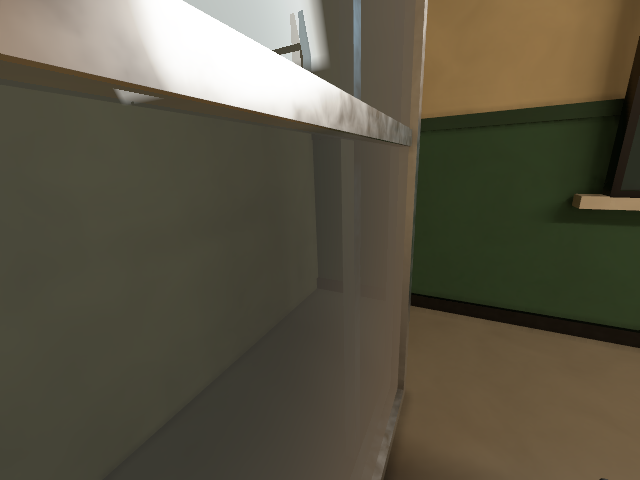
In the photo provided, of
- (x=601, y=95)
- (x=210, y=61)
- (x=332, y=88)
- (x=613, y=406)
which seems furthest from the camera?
(x=601, y=95)

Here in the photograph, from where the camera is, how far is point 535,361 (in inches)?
62.51

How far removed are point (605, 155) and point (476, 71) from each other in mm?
870

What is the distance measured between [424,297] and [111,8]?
7.585 ft

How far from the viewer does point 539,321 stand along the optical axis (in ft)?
6.11

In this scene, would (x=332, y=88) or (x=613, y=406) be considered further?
(x=613, y=406)

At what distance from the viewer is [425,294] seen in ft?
7.23

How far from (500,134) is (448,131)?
11.96 inches

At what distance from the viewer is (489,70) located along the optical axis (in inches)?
66.48

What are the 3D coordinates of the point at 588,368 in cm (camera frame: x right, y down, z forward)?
(148.9, 71.3, 152.1)

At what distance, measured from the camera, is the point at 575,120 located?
1557mm

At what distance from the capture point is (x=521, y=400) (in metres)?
1.34

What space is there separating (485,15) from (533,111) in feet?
2.10

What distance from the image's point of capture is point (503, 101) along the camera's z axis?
5.567 feet

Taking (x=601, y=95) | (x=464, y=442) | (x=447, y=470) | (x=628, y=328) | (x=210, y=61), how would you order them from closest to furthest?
(x=210, y=61) < (x=447, y=470) < (x=464, y=442) < (x=601, y=95) < (x=628, y=328)

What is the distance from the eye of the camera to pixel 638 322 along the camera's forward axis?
1.66m

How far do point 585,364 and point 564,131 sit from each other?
133.6cm

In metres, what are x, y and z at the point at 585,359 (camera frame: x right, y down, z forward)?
(1.537, 0.692, 1.588)

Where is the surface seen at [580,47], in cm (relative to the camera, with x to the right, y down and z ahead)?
(141.8, -104.8, 149.3)

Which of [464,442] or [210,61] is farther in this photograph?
[464,442]

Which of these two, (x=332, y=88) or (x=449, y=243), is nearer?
(x=332, y=88)

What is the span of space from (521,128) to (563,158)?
0.29 meters

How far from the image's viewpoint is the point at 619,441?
1131 millimetres
